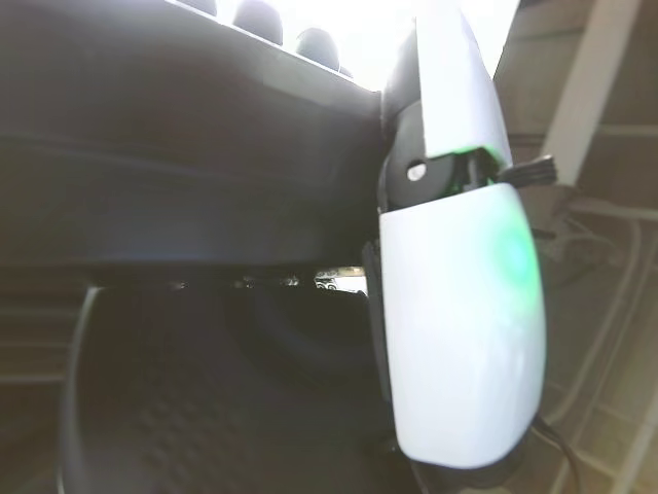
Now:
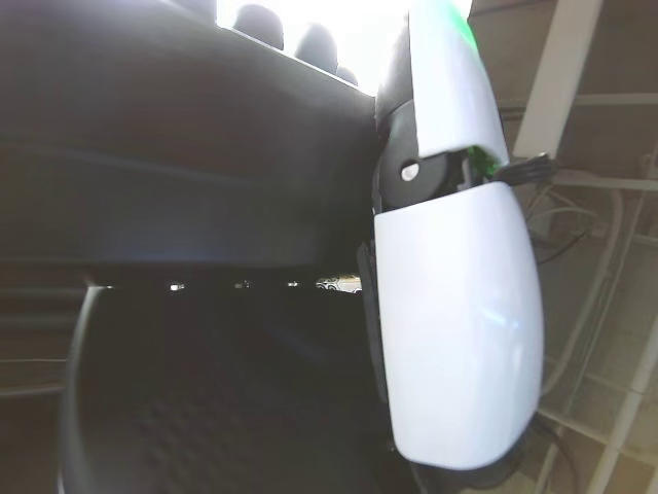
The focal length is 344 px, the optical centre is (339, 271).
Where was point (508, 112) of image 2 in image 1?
[528, 138]
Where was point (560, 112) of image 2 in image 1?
[581, 140]
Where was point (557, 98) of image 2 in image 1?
[579, 126]
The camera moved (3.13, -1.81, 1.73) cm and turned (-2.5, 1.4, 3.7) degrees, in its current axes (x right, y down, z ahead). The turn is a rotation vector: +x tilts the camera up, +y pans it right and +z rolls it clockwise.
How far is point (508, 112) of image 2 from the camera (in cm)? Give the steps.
In image 1: (528, 138)
Lens distortion: small
With the camera's turn undone = (528, 138) rotated by (2.5, -1.4, -3.7) degrees = (511, 110)
Parallax in x = 511 - 508 = 3 px, too small to triangulate
Depth by eye ~ 180.0 cm
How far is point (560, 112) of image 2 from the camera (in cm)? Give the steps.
In image 1: (581, 140)
Lens distortion: small
With the camera's turn undone = (581, 140) rotated by (2.5, -1.4, -3.7) degrees = (564, 110)
Parallax in x = 564 - 560 = 4 px, too small to triangulate
Depth by eye ~ 167.1 cm
